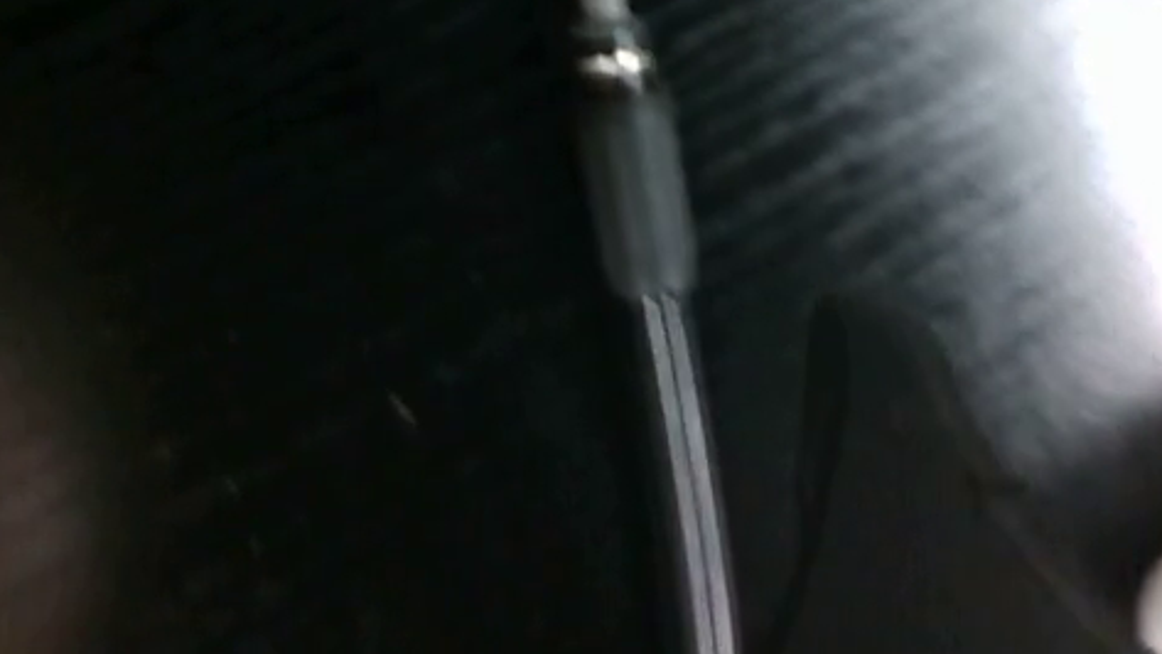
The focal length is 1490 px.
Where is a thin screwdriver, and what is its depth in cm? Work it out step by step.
Pixel: (630, 151)
Opposite edges: (605, 273), (697, 258)
Span in pixels = √((697 − 605)² + (273 − 258)²) = 93 px
True span ≈ 1.2 cm
Depth = focal length × true span / span in pixels = 1490 × 1.2 / 93 = 19.2 cm
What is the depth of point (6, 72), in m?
0.17
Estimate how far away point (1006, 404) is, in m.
0.20
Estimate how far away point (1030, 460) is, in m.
0.21
